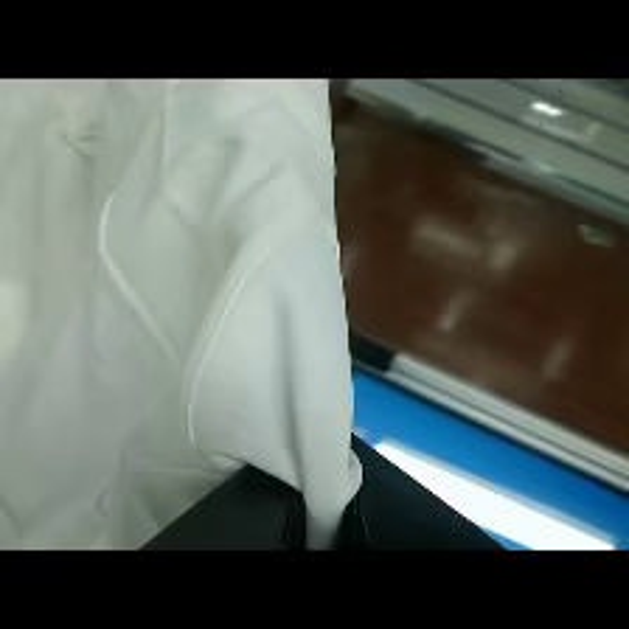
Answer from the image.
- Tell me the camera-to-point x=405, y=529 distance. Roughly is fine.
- 117 mm
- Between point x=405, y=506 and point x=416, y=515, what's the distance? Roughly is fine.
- 4 mm
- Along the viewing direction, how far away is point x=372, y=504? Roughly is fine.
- 131 mm
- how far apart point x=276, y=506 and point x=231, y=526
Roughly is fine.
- 15 mm
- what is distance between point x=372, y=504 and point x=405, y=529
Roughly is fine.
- 15 mm
